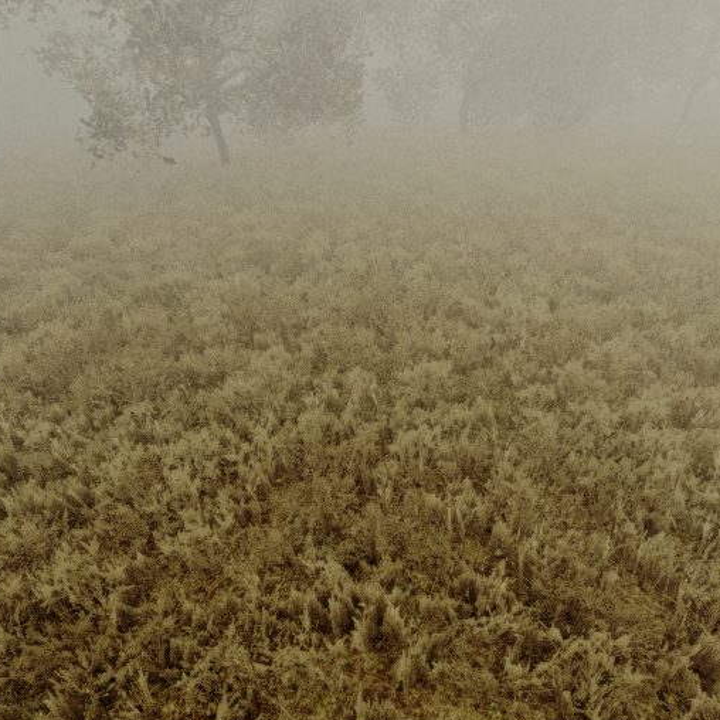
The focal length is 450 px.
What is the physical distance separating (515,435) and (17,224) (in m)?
14.8

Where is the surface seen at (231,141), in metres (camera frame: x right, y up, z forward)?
(-7.87, 13.51, 30.20)

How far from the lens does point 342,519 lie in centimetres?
391

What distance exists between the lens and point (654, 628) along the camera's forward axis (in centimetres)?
305

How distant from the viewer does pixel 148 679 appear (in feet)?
10.2

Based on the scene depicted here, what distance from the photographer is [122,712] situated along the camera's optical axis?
2693mm

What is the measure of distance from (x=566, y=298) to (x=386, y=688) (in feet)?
20.8

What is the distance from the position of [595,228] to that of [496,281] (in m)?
3.68

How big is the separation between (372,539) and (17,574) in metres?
2.68

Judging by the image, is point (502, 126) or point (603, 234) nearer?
point (603, 234)

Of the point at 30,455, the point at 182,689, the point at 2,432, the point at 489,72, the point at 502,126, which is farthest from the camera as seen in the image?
the point at 502,126

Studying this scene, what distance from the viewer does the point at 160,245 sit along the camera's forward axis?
1124 centimetres

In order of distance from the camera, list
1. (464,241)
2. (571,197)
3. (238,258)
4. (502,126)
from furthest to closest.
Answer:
(502,126)
(571,197)
(464,241)
(238,258)

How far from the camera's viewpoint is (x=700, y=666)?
110 inches

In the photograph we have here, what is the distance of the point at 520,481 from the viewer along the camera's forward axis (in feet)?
11.3

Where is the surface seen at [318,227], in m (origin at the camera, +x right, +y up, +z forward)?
(-0.96, 3.15, 11.34)

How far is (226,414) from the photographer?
5.45 meters

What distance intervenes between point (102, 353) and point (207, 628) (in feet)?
17.2

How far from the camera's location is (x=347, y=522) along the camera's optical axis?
3.63m

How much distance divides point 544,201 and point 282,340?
1005cm

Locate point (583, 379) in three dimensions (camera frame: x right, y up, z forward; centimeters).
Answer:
(254, -23, 498)

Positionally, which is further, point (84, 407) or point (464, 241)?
point (464, 241)

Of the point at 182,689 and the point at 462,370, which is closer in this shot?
the point at 182,689
